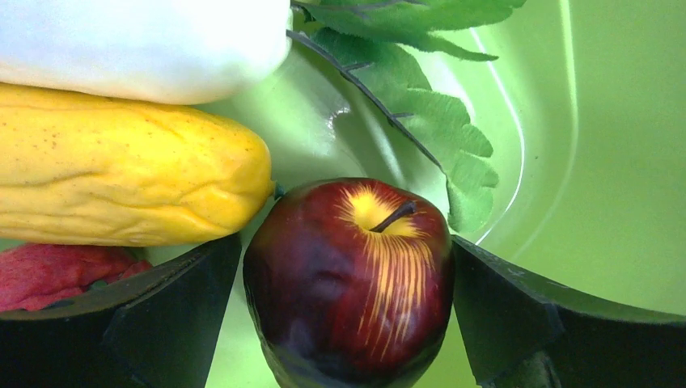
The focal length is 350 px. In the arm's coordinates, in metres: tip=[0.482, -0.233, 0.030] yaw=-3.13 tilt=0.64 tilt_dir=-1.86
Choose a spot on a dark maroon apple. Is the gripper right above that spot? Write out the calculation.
Dark maroon apple: at (349, 266)
Spot straight below the gripper: (339, 241)
Offset right in the image ≈ -0.007 m (measured in the arm's xy plane; from this camera angle, the point appears right of the landing spot)
Offset up in the image ≈ 0.013 m (measured in the arm's xy plane; from this camera angle, the point appears below the landing spot)
Image right, in the arm's axes = (cos(yaw), sin(yaw)) = (cos(-3.13), sin(-3.13)) = (-1.000, -0.012)
Image up, in the arm's axes = (-sin(yaw), cos(yaw)) = (0.012, -1.000)
Move = offset right × image right + offset up × image up = -0.007 × (-1.000, -0.012) + 0.013 × (0.012, -1.000) = (0.007, -0.013) m
Target = tip + move = (0.482, -0.233) + (0.007, -0.013) = (0.489, -0.246) m
Distance to move = √(0.007² + (-0.013)²) = 0.015 m
Lined up (within 0.02 m)? 0.015 < 0.02, so yes
